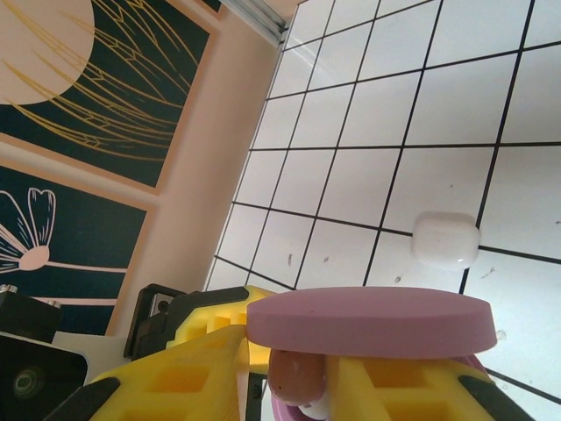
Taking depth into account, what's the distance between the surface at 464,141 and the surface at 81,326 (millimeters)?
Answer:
603 mm
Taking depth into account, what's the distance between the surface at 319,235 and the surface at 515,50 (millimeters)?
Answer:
287 mm
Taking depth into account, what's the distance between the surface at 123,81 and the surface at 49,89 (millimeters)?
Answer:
107 mm
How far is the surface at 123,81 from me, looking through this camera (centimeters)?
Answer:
55.9 cm
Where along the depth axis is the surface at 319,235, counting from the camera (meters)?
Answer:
0.453 m
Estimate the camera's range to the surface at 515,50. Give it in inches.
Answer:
13.4 in
